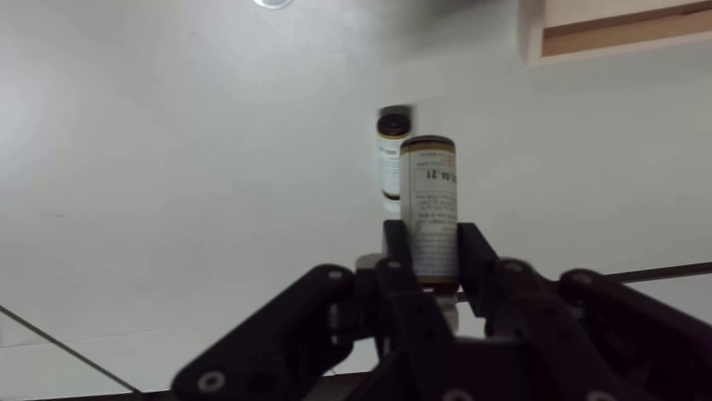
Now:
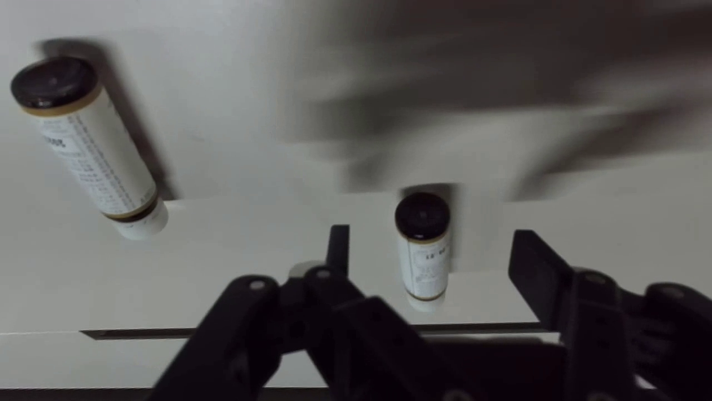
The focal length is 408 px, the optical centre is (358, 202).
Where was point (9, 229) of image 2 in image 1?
[296, 223]
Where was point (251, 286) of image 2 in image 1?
on the gripper
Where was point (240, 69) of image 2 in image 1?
[475, 111]
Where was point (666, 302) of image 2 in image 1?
on the gripper
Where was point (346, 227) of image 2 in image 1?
on the gripper
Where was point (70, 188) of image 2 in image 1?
[351, 189]
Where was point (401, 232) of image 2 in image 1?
moved
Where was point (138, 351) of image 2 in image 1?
hidden
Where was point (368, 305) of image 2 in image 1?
on the gripper
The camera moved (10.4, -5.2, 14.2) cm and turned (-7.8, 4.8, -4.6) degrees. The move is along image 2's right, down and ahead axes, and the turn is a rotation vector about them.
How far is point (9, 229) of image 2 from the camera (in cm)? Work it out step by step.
Same point in image 1: (296, 223)
Lens distortion: small
Without the rotation = (296, 223) rotated by (7.8, -4.8, 4.6) degrees = (261, 161)
Disparity in x = 261 - 9 = 252 px
Pixels from centre = 261 - 358 = -97 px
Depth = (focal length * move right - pixels from centre * move ahead) / disparity = (408 * 10.4 - (-97) * 14.2) / 252 = (4243.2 - (-1377.4)) / 252 = 5620.6 / 252 = 22.3 cm
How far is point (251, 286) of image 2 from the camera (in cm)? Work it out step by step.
Same point in image 1: it moves with the camera, so can't triangulate
Depth by eye ≈ 11.2 cm
